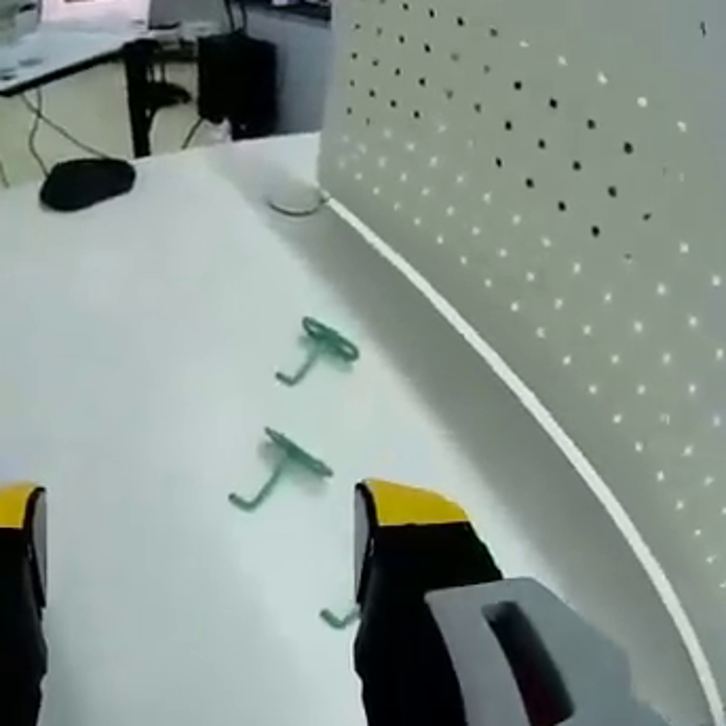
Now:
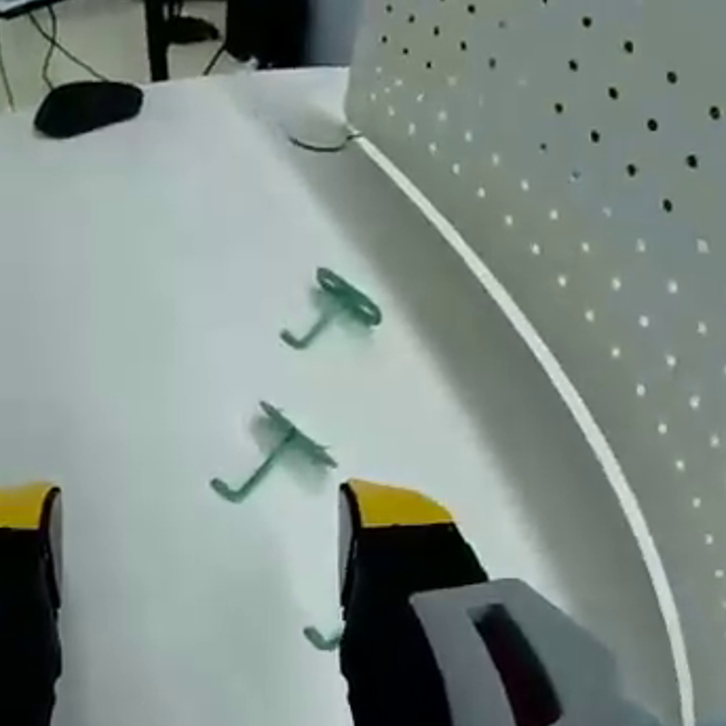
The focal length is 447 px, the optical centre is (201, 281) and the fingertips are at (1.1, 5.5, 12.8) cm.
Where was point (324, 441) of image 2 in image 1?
[321, 457]
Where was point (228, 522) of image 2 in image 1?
[240, 531]
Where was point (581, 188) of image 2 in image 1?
[534, 230]
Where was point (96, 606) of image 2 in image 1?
[109, 611]
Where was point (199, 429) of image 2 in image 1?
[212, 455]
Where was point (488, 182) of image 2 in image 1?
[445, 230]
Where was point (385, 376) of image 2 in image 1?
[368, 404]
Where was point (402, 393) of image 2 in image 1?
[383, 415]
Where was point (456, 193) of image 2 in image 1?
[420, 243]
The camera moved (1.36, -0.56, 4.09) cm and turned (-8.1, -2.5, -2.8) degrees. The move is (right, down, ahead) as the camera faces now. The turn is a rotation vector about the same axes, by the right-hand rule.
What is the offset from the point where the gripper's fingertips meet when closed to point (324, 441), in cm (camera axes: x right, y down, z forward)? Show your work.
Same point in image 1: (321, 457)
Lens distortion: too large to triangulate
Estimated depth ≈ 18.7 cm
Right of the camera ≈ 5.5 cm
Down from the camera ≈ 7.2 cm
From the fingertips = (right, down, depth) - fingertips = (5.5, 7.2, 18.7) - (1.1, 5.5, 12.8) = (4.4, 1.7, 5.9) cm
Between the fingers? no
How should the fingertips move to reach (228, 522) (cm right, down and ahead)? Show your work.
Same point in image 1: (240, 531)
Lens distortion: too large to triangulate
Estimated depth ≈ 16.4 cm
Right of the camera ≈ 1.1 cm
Down from the camera ≈ 9.8 cm
From the fingertips = (right, down, depth) - fingertips = (1.1, 9.8, 16.4) - (1.1, 5.5, 12.8) = (0.0, 4.3, 3.6) cm
Between the fingers? no
